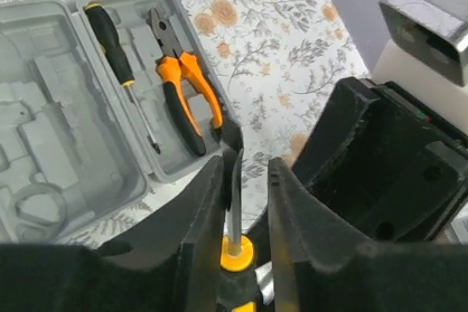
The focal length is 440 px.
1. Which side should I shove the black-and-yellow screwdriver at pixel (x=100, y=19) from, right or left, so it slides out of the frame across the more distant side edge?
A) left B) right
A
2. To tow the black-and-yellow screwdriver at pixel (x=100, y=19) toward the nearer side edge of the picture, do you pull it left?
A) yes B) no
A
3. Where would you grab the grey case at pixel (x=37, y=116), its right or left side, to pull it in toward the middle of the image?
A) left B) right
B
